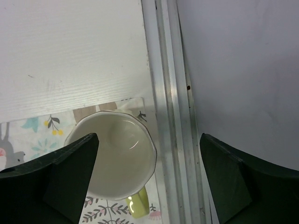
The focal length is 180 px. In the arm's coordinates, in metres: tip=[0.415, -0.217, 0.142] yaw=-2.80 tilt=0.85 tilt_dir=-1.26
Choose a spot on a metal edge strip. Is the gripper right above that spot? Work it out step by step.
Metal edge strip: pixel (165, 112)
Spot straight below the gripper: (146, 124)
Error right in the image ≈ 0.029 m
Error up in the image ≈ 0.017 m
Image right, in the arm's axes = (cos(yaw), sin(yaw)) = (cos(-2.80), sin(-2.80)) = (-0.942, -0.335)
Image up, in the arm's axes = (-sin(yaw), cos(yaw)) = (0.335, -0.942)
Move = error right × image right + error up × image up = 0.029 × (-0.942, -0.335) + 0.017 × (0.335, -0.942) = (-0.022, -0.026) m
Goal = tip + move = (0.415, -0.217) + (-0.022, -0.026) = (0.393, -0.243) m
Length of the move = √((-0.022)² + (-0.026)²) = 0.034 m
Lined up (within 0.02 m)? 0.034 ≥ 0.02, so no
